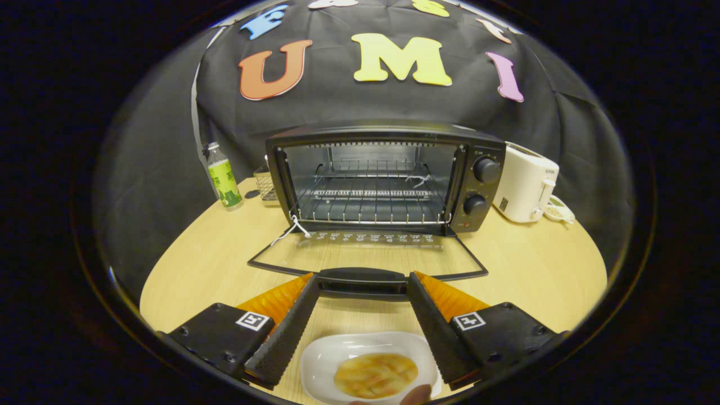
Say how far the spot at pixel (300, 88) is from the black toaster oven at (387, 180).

About 0.473 metres

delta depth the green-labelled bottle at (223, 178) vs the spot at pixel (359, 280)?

About 0.200 metres

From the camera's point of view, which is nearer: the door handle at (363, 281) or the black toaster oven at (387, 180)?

The door handle

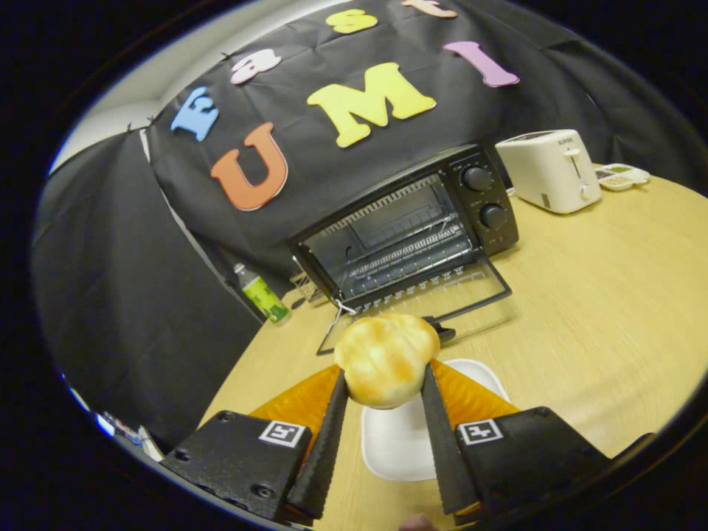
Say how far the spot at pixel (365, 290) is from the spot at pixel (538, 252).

About 0.295 metres

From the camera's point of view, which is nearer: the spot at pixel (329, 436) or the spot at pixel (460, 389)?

The spot at pixel (329, 436)

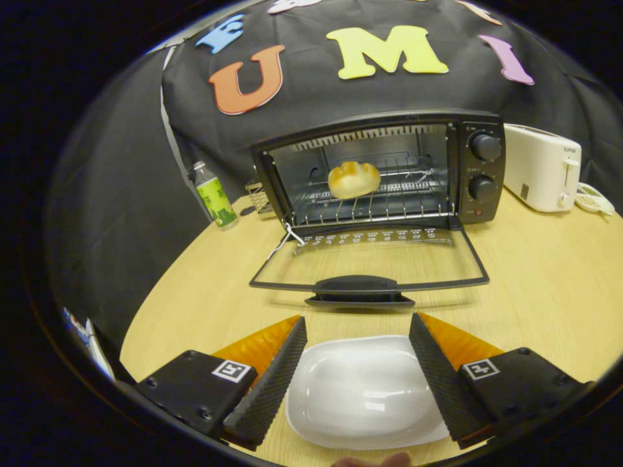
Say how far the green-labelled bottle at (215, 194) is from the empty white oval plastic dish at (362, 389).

About 0.500 metres

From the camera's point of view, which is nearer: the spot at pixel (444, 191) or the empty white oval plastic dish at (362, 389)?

The empty white oval plastic dish at (362, 389)

